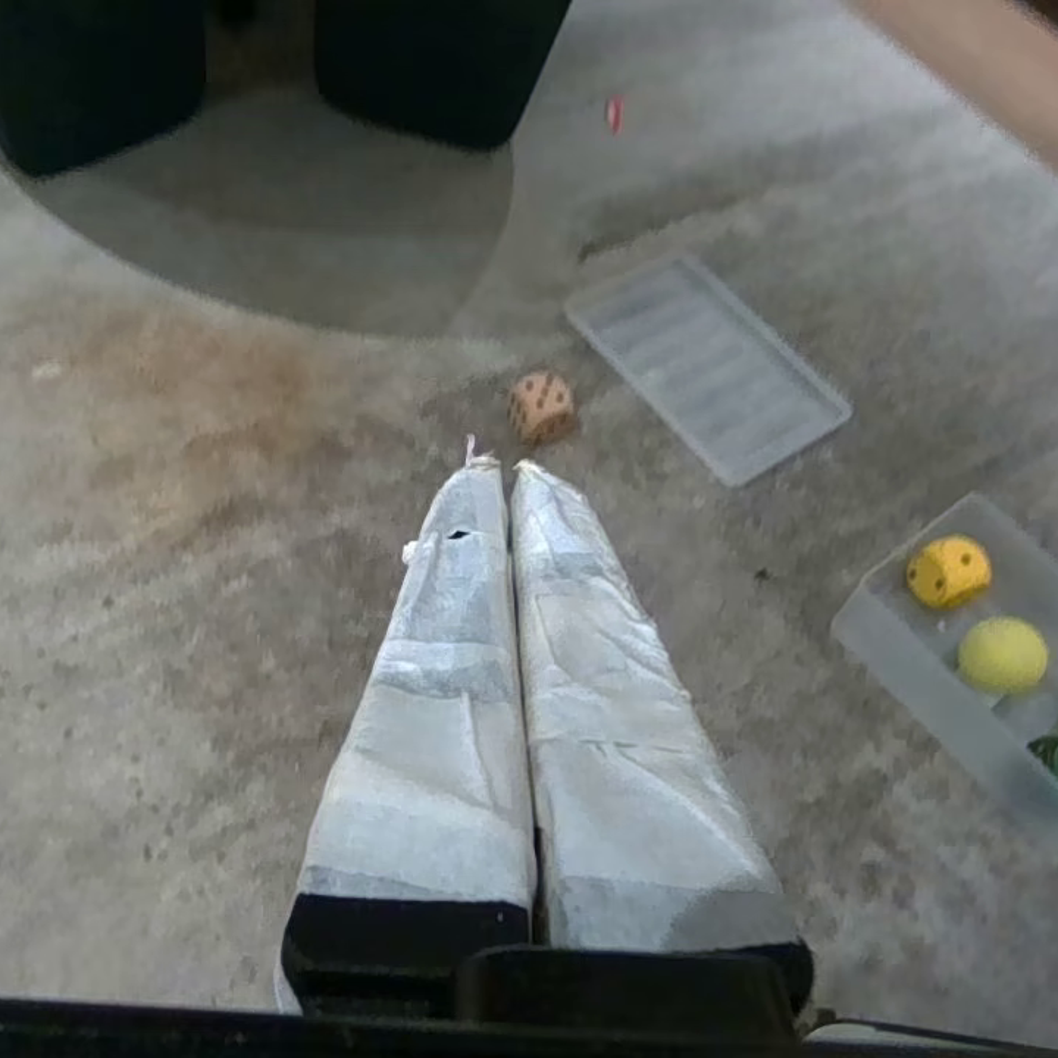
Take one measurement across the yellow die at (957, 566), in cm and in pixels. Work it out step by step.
Real size ≈ 6.9 cm
Edge pixels: (914, 593), (984, 550)
Apparent size = √((984 − 914)² + (593 − 550)²) = 82 px
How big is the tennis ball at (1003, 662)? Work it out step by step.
Real size ≈ 6.5 cm
Edge pixels: (1003, 617), (1003, 694)
Apparent size = 694 − 617 = 77 px
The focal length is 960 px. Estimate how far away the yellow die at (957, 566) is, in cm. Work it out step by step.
Depth = focal length × real size ÷ apparent size = 960 × 6.9 ÷ 82 = 80.8 cm
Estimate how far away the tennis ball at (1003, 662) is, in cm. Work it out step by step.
Depth = focal length × real size ÷ apparent size = 960 × 6.5 ÷ 77 = 81.0 cm
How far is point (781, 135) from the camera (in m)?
1.242
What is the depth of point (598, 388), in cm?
96.6
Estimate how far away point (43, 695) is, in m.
0.738
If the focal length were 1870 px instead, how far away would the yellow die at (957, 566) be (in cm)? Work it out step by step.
Depth = focal length × real size ÷ apparent size = 1870 × 6.9 ÷ 82 = 157.4 cm
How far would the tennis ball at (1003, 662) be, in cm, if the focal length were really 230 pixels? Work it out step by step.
Depth = focal length × real size ÷ apparent size = 230 × 6.5 ÷ 77 = 19.4 cm
